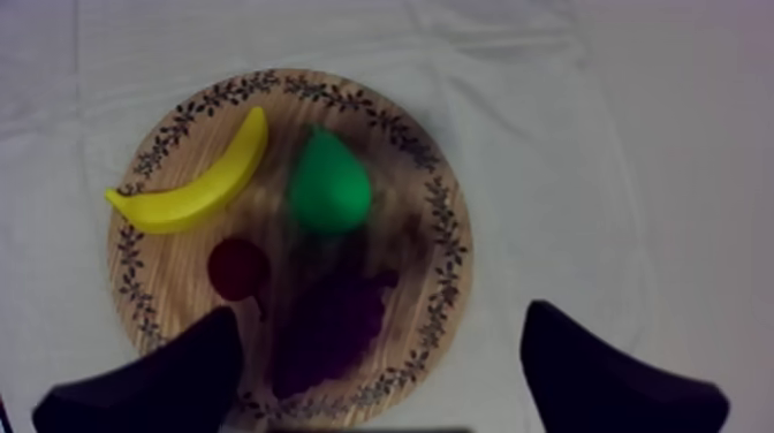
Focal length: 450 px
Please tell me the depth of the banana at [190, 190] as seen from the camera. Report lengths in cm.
about 31 centimeters

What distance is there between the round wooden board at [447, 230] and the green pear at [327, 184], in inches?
about 5 inches

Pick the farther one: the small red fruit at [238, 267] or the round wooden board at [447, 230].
the round wooden board

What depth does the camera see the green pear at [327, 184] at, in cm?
about 31 centimeters

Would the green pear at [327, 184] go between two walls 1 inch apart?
nope

